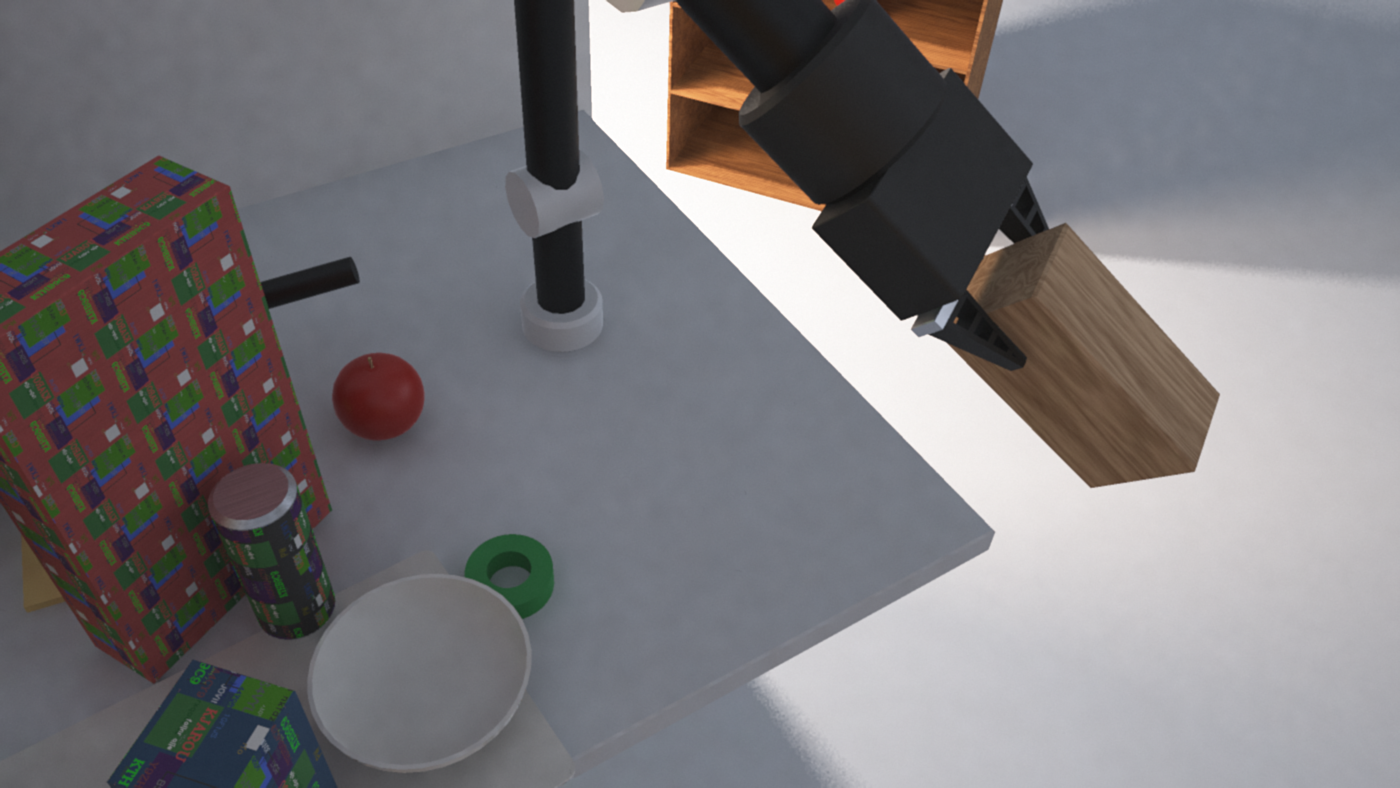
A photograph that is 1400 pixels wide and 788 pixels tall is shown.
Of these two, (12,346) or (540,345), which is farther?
(540,345)

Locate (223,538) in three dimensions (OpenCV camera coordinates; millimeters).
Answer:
(-297, 90, 693)

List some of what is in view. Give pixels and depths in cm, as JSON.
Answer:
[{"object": "bowl", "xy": [419, 672], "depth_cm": 75.4}, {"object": "block", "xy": [1090, 364], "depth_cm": 47.1}]

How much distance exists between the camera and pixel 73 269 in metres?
0.578

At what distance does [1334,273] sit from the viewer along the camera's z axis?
7.167 feet

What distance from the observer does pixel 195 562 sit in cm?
73.4

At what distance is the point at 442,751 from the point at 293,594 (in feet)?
0.471

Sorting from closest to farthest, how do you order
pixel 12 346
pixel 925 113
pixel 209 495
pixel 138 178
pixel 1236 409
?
pixel 925 113 → pixel 12 346 → pixel 138 178 → pixel 209 495 → pixel 1236 409

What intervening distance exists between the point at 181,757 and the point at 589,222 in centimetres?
67.3

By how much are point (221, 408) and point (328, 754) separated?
232mm

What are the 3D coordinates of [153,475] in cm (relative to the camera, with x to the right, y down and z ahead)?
(-32.9, 4.9, 66.9)

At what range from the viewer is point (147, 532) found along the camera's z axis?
0.683 metres

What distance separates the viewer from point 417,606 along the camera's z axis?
771 millimetres

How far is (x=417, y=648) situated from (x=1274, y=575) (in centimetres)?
139.5

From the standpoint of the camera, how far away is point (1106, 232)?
7.369 feet

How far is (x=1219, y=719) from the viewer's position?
1.501m

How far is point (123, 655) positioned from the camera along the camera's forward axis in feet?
2.414

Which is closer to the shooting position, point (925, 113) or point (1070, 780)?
point (925, 113)
